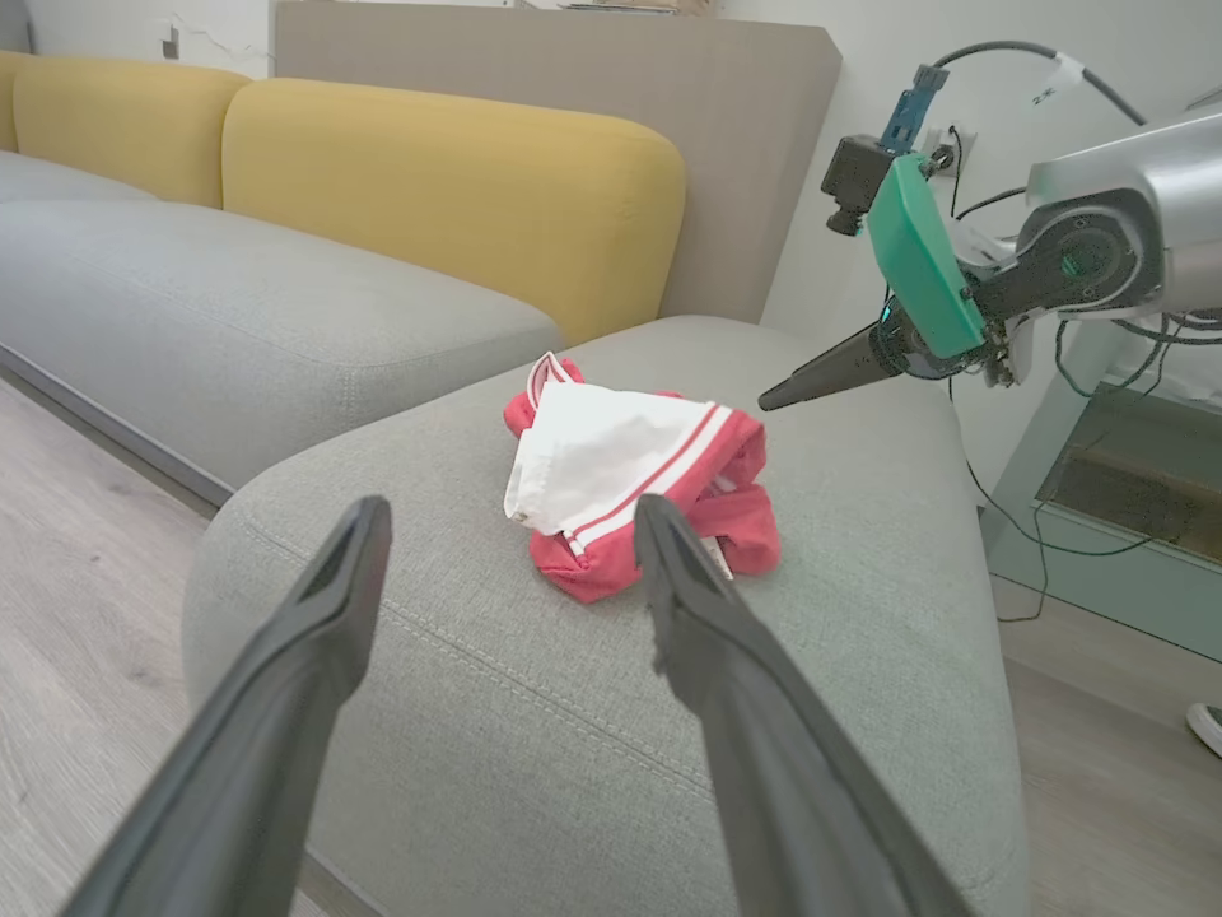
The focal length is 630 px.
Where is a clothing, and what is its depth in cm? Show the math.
Position in the image: (614, 443)
Endpoints: (507, 486), (764, 451)
Size in the image = sqrt((764 - 507)^2 + (486 - 451)^2) = 259 px
Physical size: about 17.3 cm
Depth = focal length * physical size / size in the image = 630 * 17.3 / 259 = 42.1 cm
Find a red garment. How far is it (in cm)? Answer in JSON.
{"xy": [579, 555], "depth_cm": 37.1}
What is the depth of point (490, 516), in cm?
43.5
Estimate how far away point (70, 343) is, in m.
1.025
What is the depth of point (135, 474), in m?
1.043
